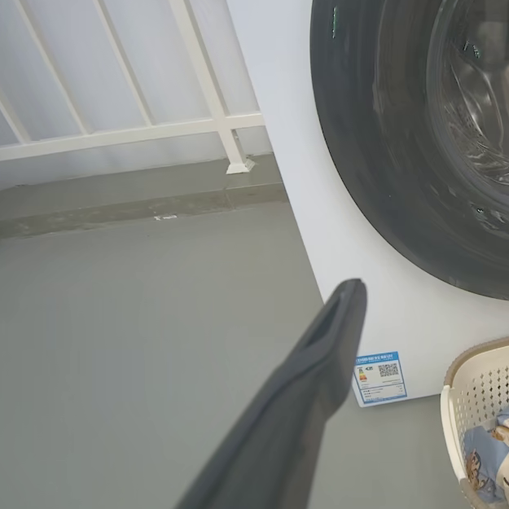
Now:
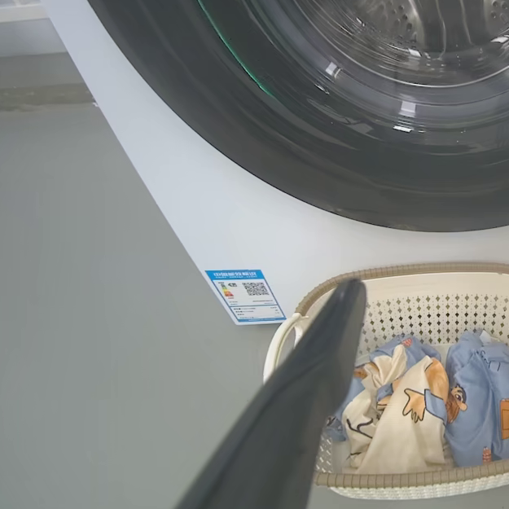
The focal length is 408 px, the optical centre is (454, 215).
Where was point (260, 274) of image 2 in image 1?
[396, 356]
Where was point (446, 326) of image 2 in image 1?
out of view
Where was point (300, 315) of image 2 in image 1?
[449, 386]
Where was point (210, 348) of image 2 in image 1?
[339, 434]
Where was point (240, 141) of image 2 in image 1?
[419, 242]
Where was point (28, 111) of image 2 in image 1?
[91, 225]
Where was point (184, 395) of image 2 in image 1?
[328, 481]
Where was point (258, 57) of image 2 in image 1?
[436, 177]
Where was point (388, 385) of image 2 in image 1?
out of view
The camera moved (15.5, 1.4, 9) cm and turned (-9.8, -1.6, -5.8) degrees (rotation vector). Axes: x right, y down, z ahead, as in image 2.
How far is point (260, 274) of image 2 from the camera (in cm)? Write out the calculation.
Same point in image 1: (396, 356)
Lens distortion: small
With the camera's turn undone = (396, 356) rotated by (9.8, 1.6, 5.8) degrees = (400, 276)
Shift in x = 400 − 260 = 140 px
Pixels from centre = 400 − 454 = -54 px
Depth = (focal length × move right − pixels from centre × move ahead) / shift = (408 × 15.5 − (-54) × 9) / 140 = (6324 − (-486)) / 140 = 6810 / 140 = 48.6 cm
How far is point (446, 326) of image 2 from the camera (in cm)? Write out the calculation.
Same point in image 1: out of view, so can't triangulate
Depth by eye ≈ 53.5 cm
